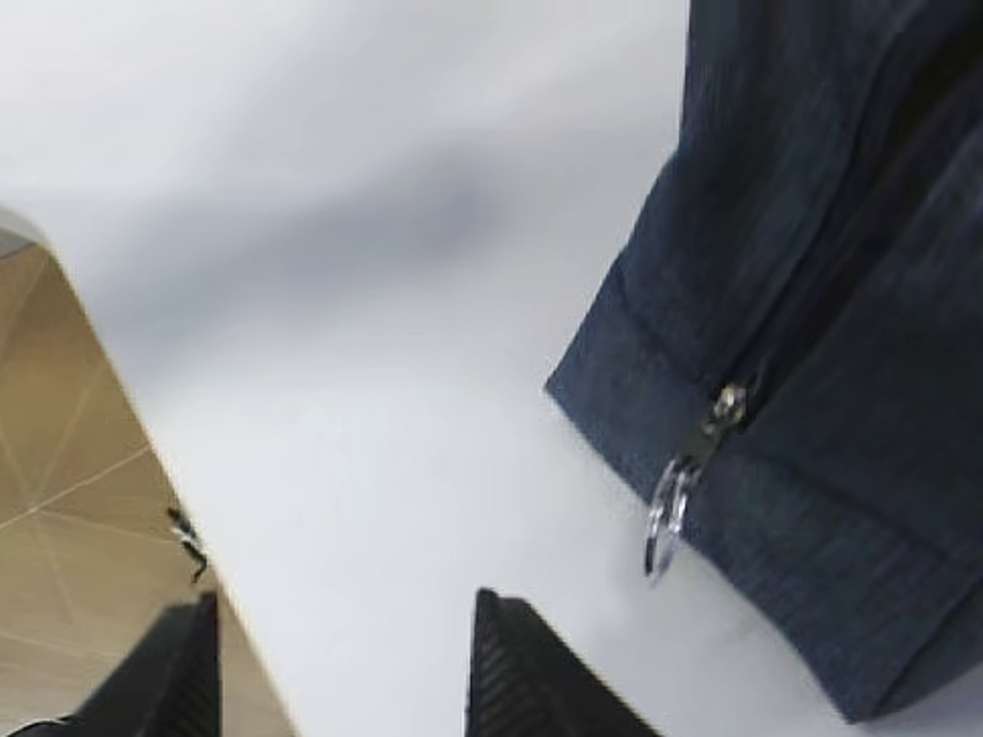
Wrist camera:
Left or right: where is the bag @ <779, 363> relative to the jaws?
Right

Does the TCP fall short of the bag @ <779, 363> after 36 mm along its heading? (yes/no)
Yes

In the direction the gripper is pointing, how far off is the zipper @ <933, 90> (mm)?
Around 47 mm

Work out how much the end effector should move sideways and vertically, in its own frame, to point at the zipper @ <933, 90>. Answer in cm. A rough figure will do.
8 cm to the right; 6 cm up

